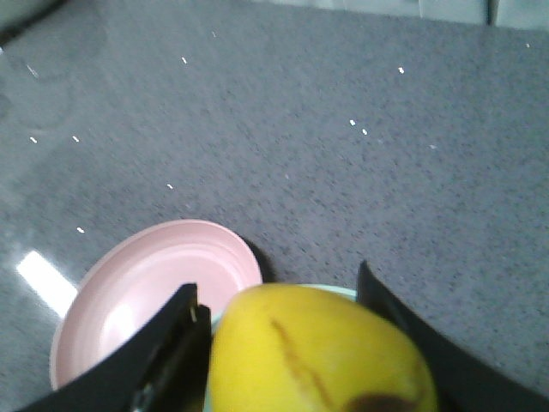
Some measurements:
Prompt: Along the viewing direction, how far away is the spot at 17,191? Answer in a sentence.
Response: The spot at 17,191 has a depth from the camera of 58 centimeters.

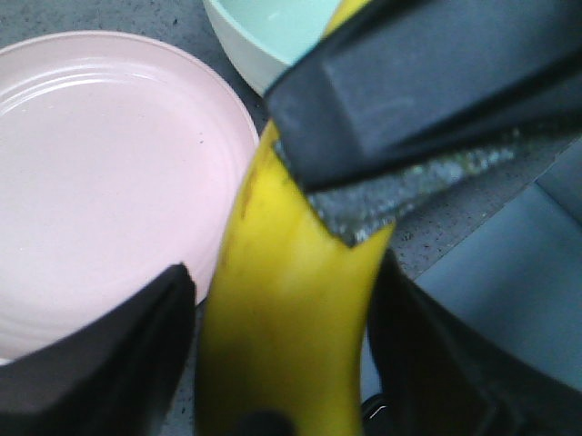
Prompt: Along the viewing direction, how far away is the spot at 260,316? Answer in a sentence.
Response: The spot at 260,316 has a depth from the camera of 10 centimeters.

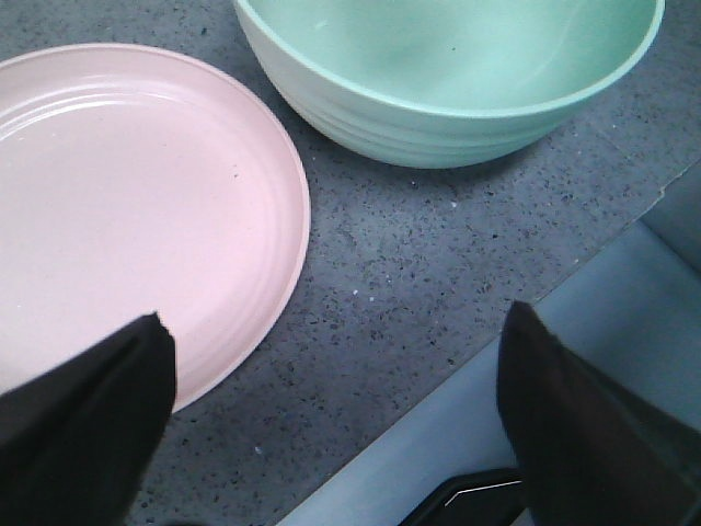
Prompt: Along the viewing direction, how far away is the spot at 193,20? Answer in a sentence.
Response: The spot at 193,20 has a depth from the camera of 33 centimeters.

